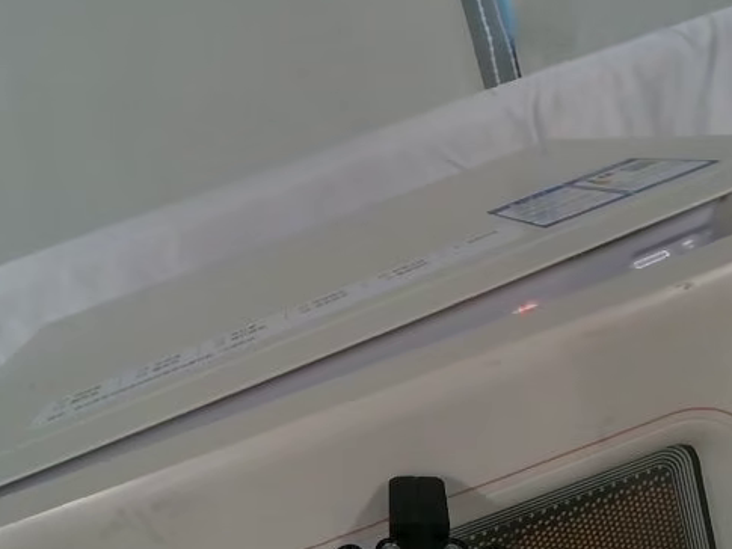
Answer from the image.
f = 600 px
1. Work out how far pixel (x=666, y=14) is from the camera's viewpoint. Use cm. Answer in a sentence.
Relative to the camera, pixel (x=666, y=14) sits at a depth of 82.1 centimetres.
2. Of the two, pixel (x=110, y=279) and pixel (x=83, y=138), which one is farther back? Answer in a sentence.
When pixel (x=110, y=279) and pixel (x=83, y=138) are compared by camera distance, the farther is pixel (x=83, y=138).
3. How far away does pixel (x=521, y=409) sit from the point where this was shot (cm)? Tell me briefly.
The depth at pixel (x=521, y=409) is 17.6 centimetres.
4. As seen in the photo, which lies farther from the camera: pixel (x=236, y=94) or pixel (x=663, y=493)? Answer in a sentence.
Of pixel (x=236, y=94) and pixel (x=663, y=493), the one farther from the camera is pixel (x=236, y=94).
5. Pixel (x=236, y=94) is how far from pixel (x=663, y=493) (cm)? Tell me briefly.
The 3D distance between pixel (x=663, y=493) and pixel (x=236, y=94) comes to 67.3 centimetres.
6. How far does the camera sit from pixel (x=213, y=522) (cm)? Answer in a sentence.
Seen from the camera, pixel (x=213, y=522) lies at a depth of 17.4 centimetres.
